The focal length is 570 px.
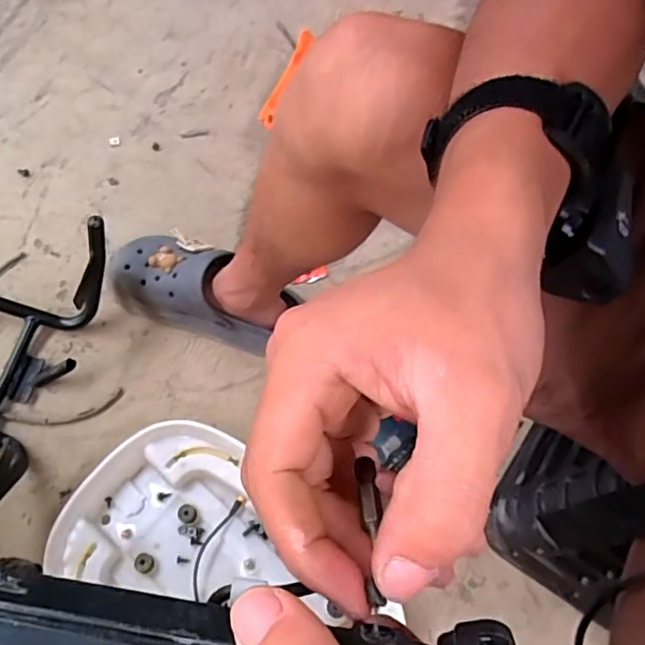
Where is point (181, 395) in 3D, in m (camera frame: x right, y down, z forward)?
(-0.178, 0.091, 0.689)

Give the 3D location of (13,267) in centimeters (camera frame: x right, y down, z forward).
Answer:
(-43.4, -7.7, 74.7)

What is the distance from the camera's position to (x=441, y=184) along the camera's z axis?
237mm

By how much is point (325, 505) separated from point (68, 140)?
0.841 metres

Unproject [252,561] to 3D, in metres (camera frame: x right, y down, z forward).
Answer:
(-0.079, 0.254, 0.606)

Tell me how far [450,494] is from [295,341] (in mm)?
57

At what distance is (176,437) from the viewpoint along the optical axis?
63.4 centimetres

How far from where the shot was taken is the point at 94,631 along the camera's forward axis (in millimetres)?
141

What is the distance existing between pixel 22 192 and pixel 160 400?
0.396m

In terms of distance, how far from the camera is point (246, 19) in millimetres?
966

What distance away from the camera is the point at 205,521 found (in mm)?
623

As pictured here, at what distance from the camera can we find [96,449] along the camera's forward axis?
0.657m

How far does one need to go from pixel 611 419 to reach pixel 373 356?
0.288 m

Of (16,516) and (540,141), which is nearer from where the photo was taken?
(540,141)

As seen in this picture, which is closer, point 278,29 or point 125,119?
point 125,119

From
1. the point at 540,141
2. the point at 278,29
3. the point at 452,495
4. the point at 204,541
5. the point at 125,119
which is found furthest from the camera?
the point at 278,29

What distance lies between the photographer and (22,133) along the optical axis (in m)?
0.848

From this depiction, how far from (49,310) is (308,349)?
667mm

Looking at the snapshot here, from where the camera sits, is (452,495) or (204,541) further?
(204,541)

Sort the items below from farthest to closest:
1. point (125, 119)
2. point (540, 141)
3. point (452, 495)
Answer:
point (125, 119) → point (540, 141) → point (452, 495)

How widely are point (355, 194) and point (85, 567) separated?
0.481 m

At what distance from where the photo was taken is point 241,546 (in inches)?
24.18

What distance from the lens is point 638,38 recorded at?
280 mm
